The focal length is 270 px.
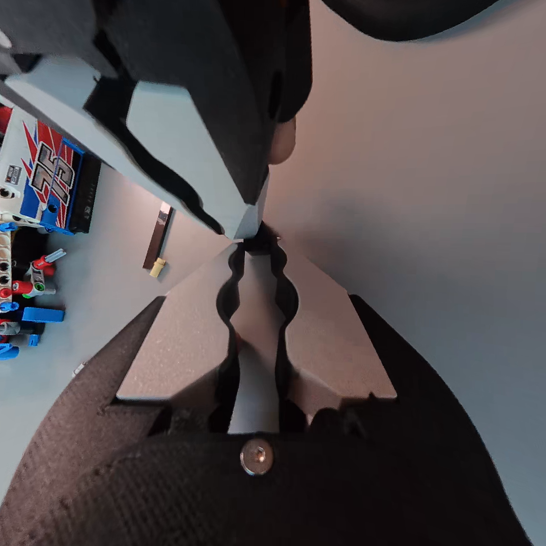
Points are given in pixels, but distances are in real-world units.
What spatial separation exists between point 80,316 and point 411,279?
202 millimetres

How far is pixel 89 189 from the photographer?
19.6cm

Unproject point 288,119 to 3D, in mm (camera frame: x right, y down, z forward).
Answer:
(4, -44, 77)

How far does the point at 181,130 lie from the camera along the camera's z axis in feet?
0.200

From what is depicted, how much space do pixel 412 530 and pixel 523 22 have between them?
22.9 centimetres

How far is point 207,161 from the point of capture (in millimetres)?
70

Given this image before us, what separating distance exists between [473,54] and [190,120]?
0.587 feet

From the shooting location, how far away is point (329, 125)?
0.538 feet

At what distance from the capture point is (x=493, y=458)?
11.2 centimetres

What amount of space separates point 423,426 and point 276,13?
3.26 inches

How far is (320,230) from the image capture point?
0.495ft

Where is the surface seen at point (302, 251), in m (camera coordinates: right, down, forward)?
(0.015, -0.012, 0.151)

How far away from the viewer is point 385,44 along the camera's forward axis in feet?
0.547

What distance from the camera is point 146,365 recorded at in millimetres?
70

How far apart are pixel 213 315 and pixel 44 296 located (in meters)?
0.180

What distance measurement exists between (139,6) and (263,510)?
0.077m

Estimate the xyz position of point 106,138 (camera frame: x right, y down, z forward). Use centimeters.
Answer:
(-5.0, -4.0, 7.7)

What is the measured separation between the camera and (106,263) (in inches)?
7.19
